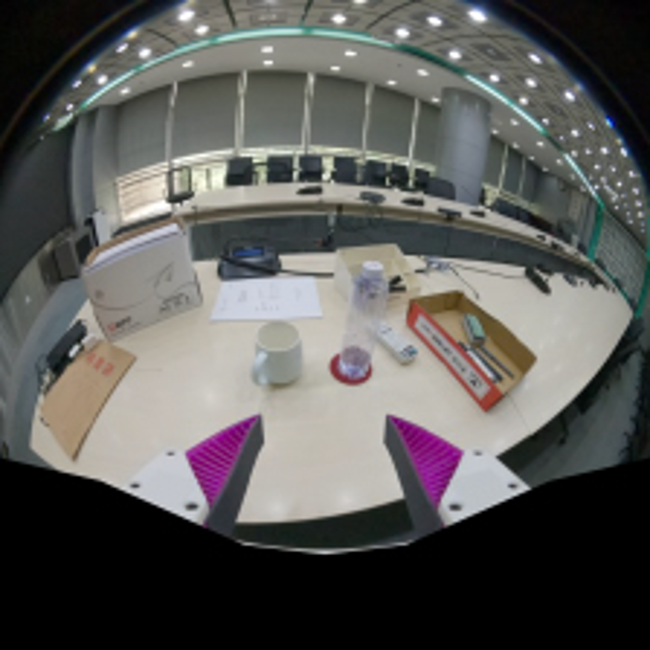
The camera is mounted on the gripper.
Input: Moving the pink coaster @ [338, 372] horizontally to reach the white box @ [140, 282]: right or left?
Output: Left
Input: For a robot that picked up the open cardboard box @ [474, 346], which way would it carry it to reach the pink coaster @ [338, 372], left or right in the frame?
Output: Left
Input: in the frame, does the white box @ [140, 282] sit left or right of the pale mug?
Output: Left
